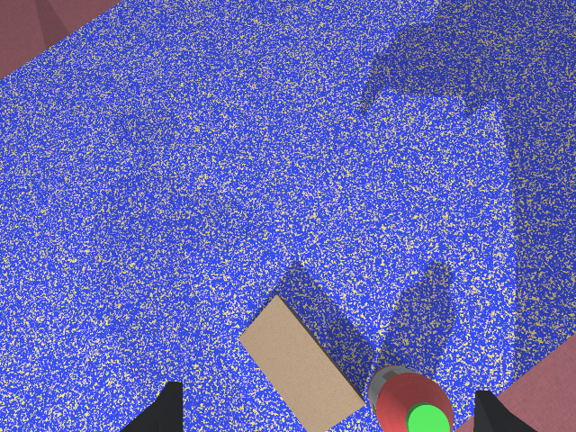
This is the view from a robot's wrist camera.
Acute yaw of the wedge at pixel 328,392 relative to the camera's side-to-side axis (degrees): 50
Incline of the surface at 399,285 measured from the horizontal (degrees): 0
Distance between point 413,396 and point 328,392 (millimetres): 131
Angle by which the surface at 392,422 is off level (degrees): 62
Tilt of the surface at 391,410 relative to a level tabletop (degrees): 62
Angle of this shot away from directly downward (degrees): 18
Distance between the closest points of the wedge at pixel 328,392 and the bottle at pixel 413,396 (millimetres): 7
